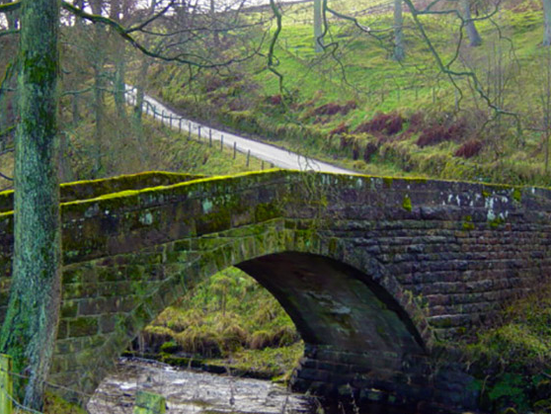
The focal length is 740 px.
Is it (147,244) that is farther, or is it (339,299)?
(339,299)

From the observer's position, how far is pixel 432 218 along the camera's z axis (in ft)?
39.2

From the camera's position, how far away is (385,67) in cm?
3157

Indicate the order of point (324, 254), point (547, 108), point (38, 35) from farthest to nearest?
point (547, 108) → point (324, 254) → point (38, 35)

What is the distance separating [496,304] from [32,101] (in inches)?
369

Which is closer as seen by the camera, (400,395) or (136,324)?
(136,324)

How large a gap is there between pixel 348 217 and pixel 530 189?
471 centimetres

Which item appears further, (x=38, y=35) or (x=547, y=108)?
(x=547, y=108)

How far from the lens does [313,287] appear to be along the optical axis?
40.5 feet

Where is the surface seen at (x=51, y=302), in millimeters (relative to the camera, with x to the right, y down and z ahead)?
(-1920, 822, 6356)

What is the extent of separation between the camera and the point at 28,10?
6.13m

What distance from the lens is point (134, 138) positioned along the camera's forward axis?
18406 mm

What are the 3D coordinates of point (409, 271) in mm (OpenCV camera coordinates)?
(2108, 1011, 11606)

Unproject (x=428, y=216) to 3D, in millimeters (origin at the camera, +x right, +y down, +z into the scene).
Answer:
(2465, 159, 11884)

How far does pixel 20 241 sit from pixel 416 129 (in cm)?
1873

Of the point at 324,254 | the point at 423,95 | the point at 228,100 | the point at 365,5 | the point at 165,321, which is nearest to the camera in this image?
the point at 324,254

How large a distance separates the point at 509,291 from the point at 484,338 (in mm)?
1235

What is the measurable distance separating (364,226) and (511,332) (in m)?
3.47

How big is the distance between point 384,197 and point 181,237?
413 centimetres

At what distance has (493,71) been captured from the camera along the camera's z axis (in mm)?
21379

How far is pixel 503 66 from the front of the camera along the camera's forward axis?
21436 mm

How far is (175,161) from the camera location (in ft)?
82.3

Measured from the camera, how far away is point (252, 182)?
29.7 ft
